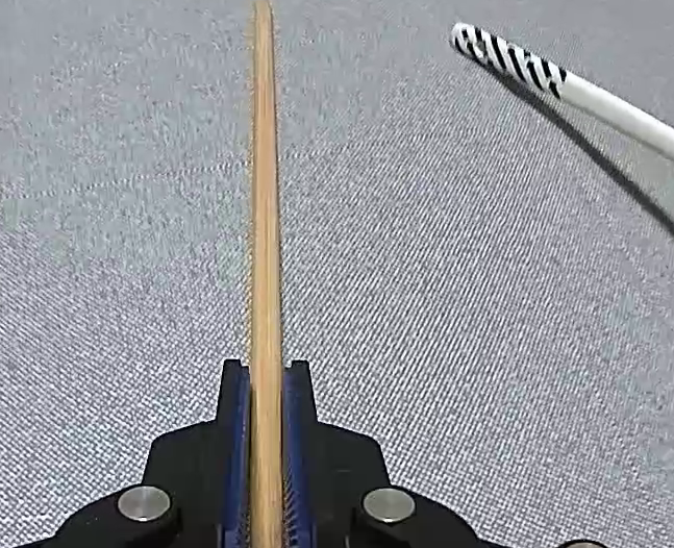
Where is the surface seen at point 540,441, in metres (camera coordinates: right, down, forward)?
(0.049, 0.040, 0.145)

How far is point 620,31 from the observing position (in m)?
0.269

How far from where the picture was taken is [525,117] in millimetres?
217

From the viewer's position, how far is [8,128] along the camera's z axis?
18.2 centimetres

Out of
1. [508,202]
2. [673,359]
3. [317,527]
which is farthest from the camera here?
[508,202]

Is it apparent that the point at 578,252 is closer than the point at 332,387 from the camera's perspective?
No

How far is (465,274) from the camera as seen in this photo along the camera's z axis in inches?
6.78

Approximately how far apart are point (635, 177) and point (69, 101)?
196mm

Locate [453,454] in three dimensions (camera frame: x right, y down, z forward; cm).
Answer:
(2.7, 4.1, 14.1)

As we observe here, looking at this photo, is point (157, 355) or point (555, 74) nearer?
point (157, 355)

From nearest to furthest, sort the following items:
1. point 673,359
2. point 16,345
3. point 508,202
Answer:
1. point 16,345
2. point 673,359
3. point 508,202

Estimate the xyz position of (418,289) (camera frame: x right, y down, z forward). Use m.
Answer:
(0.021, 0.004, 0.167)

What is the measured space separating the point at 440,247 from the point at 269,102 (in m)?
0.072

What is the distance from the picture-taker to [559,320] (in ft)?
0.549

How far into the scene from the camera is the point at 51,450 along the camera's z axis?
0.417 ft

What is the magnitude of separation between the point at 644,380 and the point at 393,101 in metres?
0.121

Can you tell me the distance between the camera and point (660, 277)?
0.181 meters

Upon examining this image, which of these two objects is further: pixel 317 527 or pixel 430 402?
pixel 430 402

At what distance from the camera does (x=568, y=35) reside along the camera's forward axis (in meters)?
0.257

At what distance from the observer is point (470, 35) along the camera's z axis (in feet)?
0.765

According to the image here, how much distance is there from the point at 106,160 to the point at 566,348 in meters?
0.141

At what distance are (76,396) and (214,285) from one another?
4.5cm

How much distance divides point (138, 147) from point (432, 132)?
9.5cm
